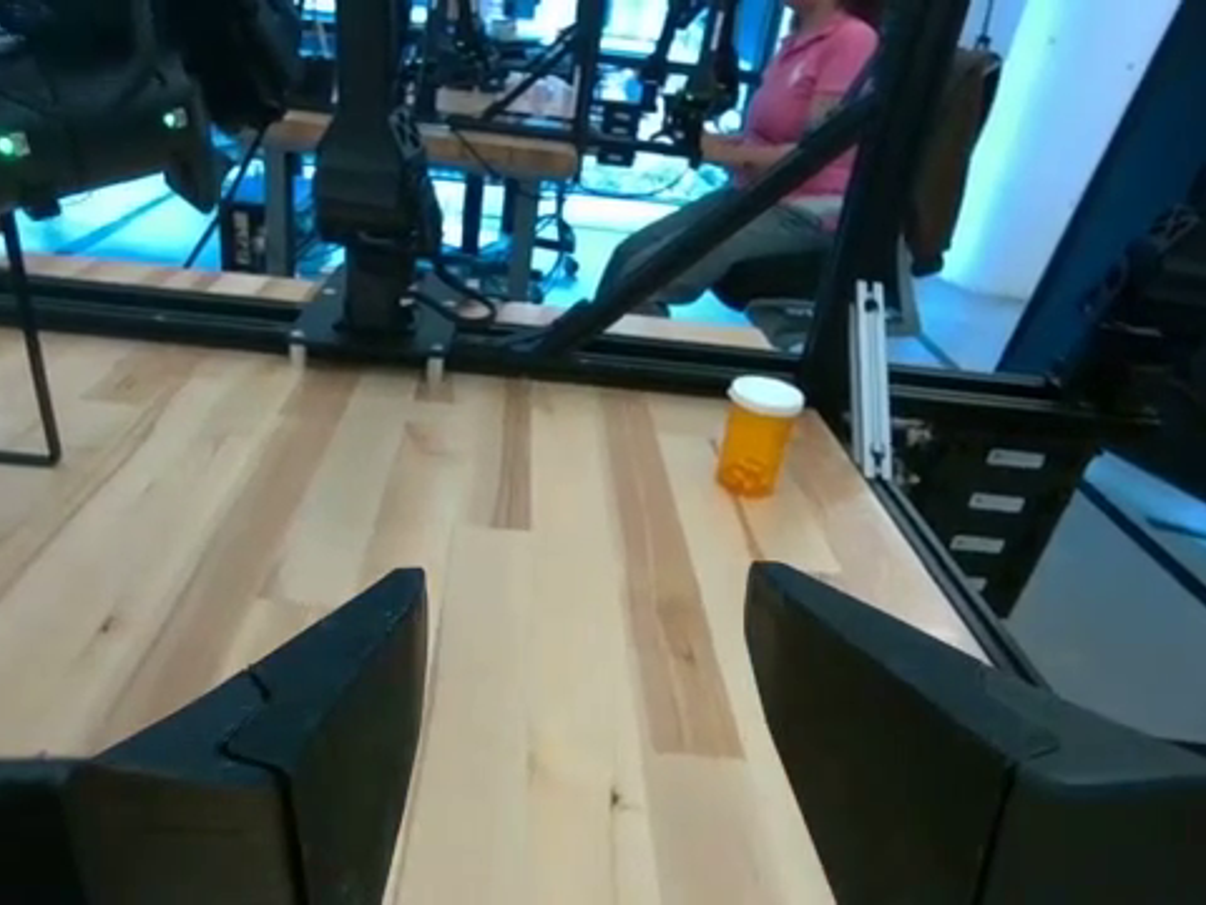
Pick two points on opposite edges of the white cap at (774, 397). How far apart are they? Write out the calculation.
Real size ≈ 4.6 cm
Endpoints: (732, 397), (802, 397)
Size in pixels = 802 - 732 = 70 px
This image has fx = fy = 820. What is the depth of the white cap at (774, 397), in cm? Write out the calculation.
Distance = focal length * real size / size in pixels = 820 * 4.6 / 70 = 53.9 cm
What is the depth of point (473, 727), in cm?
33.5
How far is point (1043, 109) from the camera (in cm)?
330.0
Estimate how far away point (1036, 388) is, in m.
0.691
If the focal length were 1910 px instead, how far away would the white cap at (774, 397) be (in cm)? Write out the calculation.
Distance = focal length * real size / size in pixels = 1910 * 4.6 / 70 = 125.5 cm
